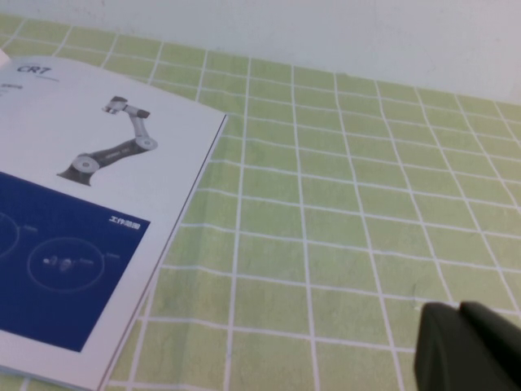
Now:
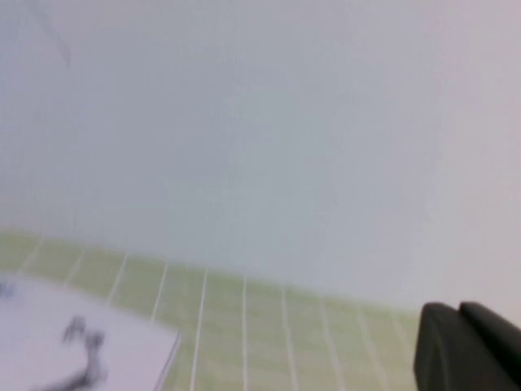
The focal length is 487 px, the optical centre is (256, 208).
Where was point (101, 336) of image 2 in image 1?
[146, 112]
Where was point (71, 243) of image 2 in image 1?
[103, 26]
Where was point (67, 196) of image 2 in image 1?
out of view
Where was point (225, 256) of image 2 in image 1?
[270, 38]
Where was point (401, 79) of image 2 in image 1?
out of view
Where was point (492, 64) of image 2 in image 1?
out of view
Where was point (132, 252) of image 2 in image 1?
[169, 37]
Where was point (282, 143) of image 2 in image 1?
out of view
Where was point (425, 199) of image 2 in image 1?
out of view
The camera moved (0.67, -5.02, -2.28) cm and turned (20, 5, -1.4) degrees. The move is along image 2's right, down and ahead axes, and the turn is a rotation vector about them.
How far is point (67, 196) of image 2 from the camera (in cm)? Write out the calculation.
In image 1: out of view, so can't triangulate
Depth ≈ 57.1 cm
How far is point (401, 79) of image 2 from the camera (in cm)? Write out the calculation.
In image 1: out of view, so can't triangulate
Depth ≈ 52.3 cm
